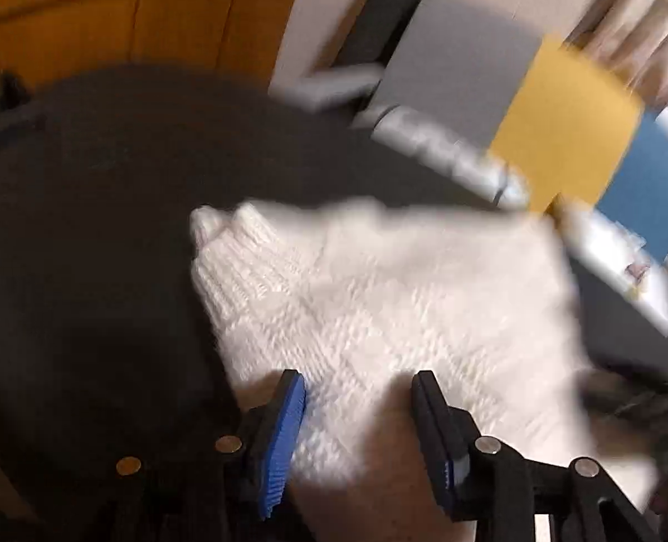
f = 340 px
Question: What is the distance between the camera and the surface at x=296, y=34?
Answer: 1222 mm

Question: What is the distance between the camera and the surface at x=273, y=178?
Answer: 355 mm

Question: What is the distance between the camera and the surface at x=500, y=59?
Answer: 786 mm

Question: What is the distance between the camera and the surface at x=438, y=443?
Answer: 79 mm

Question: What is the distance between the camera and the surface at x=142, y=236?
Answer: 238 mm

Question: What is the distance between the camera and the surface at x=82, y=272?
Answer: 194 mm

